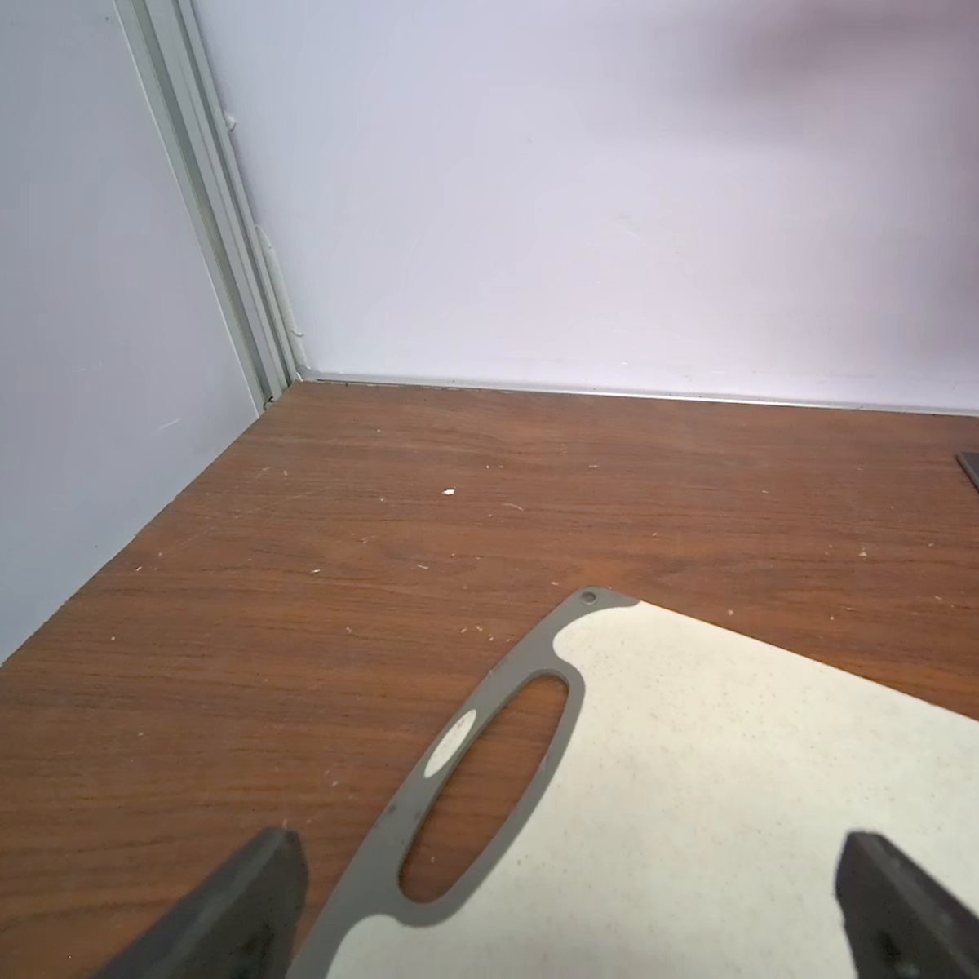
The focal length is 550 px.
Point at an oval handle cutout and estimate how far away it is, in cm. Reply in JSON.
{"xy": [494, 773], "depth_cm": 20.1}
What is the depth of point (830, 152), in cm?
37.0
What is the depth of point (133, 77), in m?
0.33
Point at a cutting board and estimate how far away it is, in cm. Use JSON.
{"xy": [657, 865], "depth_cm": 17.7}
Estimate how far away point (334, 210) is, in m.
0.41
